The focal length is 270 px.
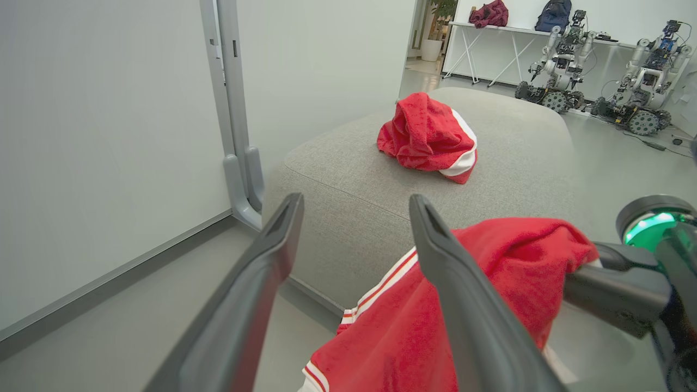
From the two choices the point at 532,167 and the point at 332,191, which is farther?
the point at 532,167

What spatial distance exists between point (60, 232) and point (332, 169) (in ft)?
1.59

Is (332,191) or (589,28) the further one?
(589,28)

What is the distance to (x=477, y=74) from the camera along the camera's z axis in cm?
357.4

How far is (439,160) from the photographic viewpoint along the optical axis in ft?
1.26

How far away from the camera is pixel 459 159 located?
15.23 inches

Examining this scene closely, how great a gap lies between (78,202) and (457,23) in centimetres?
402.4

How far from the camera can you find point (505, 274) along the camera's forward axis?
0.350ft

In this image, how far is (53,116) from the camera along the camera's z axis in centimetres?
38.0

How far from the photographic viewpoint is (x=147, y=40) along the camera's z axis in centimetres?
44.9

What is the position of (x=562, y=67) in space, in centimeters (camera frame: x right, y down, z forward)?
(219.0, -123.6, 265.2)

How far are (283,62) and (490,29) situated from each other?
3.58 metres

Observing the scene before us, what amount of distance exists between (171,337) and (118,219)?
0.25 m

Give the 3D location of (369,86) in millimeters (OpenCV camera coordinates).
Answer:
(88, -433, 1142)

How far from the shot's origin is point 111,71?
1.387 feet

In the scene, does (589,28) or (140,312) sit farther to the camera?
(589,28)

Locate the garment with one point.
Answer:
[392,337]

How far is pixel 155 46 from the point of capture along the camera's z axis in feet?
1.52
